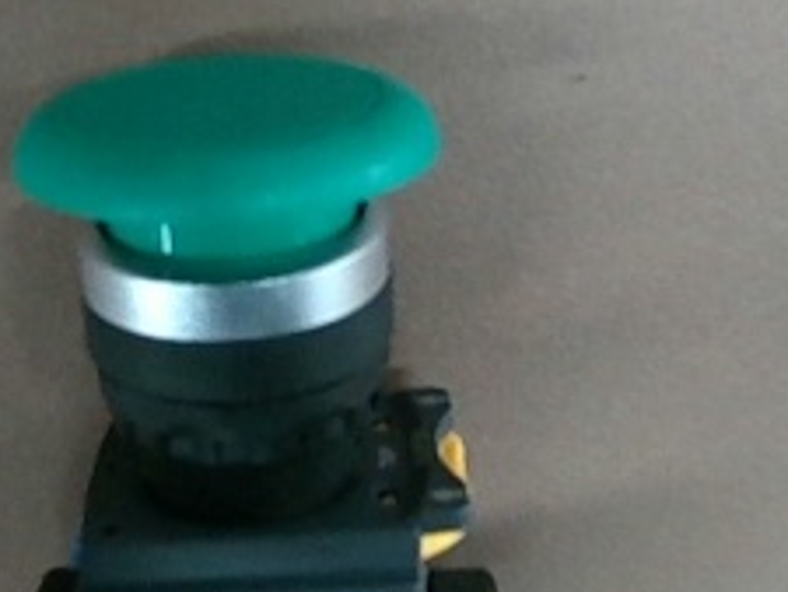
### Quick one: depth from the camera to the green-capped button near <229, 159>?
Somewhere near 12.6 centimeters.

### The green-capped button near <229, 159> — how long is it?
I'd put the green-capped button near <229, 159> at 4.0 centimeters.

